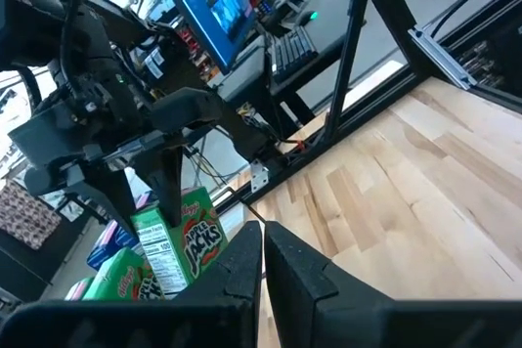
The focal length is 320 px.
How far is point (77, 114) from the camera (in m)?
0.217
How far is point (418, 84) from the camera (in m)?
0.627
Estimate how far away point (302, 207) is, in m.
0.622
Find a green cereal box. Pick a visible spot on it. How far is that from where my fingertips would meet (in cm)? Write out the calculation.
Where the fingertips would meet: pixel (262, 234), depth ≈ 11.0 cm
Green cereal box: pixel (184, 247), depth ≈ 28.5 cm
Ahead = object depth − fingertip depth = 28.5 − 11.0 = 17.5 cm
Right of the fingertips ≈ -5.4 cm
Down from the fingertips ≈ 4.3 cm
Distance = √(ahead² + right² + down²) = √(17.5² + (-5.4)² + 4.3²) = 18.8 cm
